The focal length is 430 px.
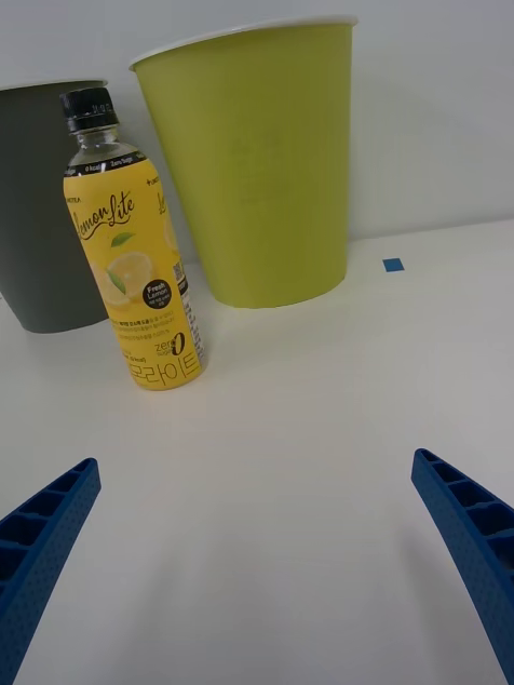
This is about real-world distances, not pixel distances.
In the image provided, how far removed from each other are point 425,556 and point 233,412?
15.1 cm

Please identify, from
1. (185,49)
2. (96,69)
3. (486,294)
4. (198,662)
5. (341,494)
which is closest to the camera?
(198,662)

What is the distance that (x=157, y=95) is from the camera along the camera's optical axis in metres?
0.353

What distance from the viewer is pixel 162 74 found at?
33.3 cm

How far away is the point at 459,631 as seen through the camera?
15.9 cm

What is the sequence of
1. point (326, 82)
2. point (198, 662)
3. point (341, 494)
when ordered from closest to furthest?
point (198, 662) → point (341, 494) → point (326, 82)

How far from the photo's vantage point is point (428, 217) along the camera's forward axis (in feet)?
1.811

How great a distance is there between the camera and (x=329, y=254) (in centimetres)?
42.6

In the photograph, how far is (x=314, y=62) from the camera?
1.067ft

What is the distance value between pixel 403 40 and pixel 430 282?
0.890 ft

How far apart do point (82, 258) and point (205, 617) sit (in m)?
0.356

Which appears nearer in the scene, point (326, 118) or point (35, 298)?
point (326, 118)

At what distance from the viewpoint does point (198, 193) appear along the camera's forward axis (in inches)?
15.32

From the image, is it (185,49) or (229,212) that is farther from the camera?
(229,212)

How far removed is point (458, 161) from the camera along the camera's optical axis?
516 mm

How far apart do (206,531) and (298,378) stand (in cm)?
13.5

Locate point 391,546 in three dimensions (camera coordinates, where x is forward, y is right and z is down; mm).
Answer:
(192, 62, 93)

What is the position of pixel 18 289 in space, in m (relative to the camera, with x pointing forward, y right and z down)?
(0.438, -0.248, -0.056)

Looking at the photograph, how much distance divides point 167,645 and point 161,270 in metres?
0.213

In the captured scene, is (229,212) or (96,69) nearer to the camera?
(229,212)

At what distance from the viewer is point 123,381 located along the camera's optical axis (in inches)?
14.00

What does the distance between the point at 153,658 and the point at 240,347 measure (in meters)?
0.240

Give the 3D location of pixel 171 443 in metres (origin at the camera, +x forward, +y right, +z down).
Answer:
(0.278, -0.056, 0.066)
